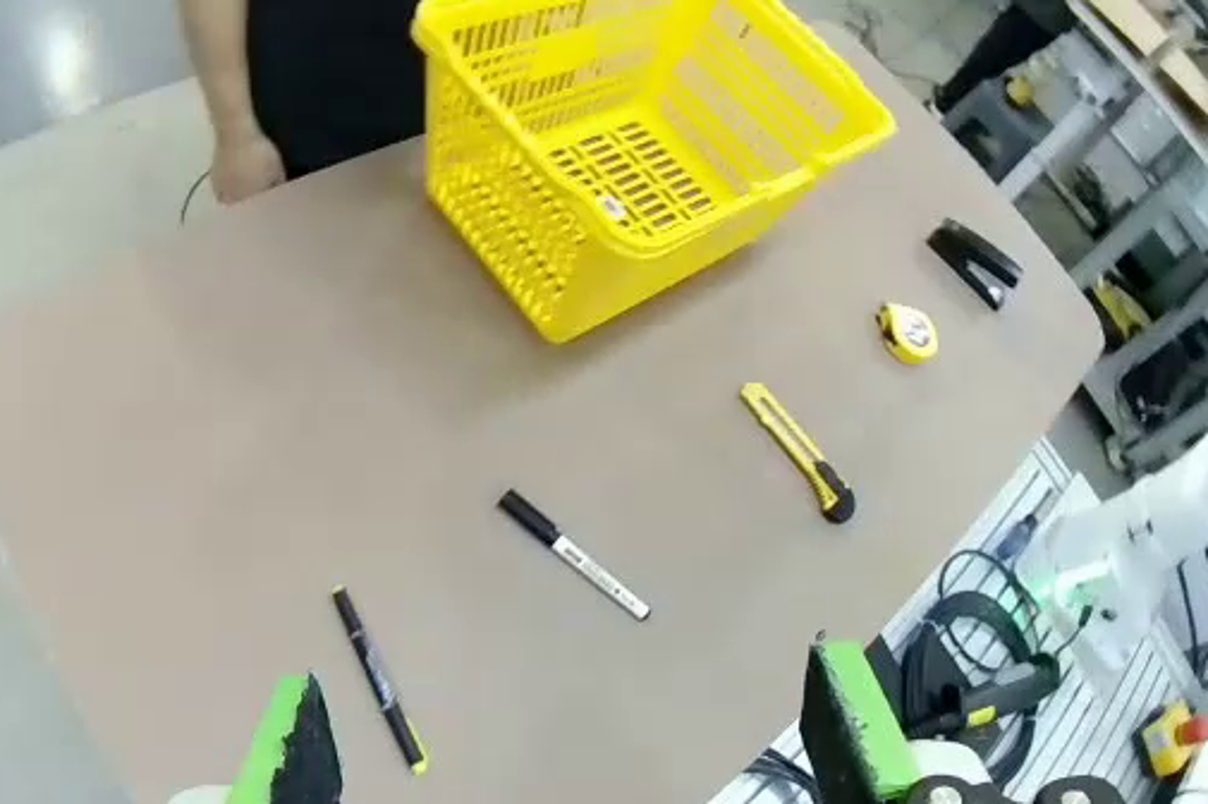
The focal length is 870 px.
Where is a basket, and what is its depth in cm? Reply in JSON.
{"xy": [632, 113], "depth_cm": 84.1}
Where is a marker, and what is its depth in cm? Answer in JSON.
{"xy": [510, 503], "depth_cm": 62.2}
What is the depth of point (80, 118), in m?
1.718
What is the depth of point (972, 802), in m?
0.087
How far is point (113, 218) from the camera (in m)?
1.623
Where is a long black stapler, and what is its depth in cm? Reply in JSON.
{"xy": [984, 269], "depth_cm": 89.2}
